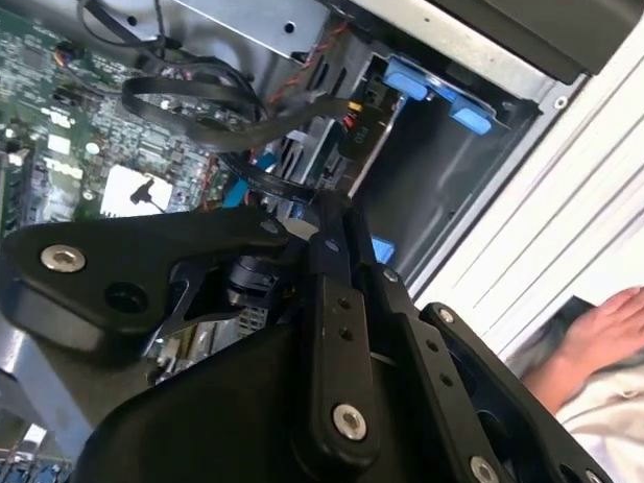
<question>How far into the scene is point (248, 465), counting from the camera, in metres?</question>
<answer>0.061 metres</answer>
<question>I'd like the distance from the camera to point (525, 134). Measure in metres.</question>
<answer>0.161 metres</answer>
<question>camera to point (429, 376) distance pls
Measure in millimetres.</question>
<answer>83 millimetres</answer>
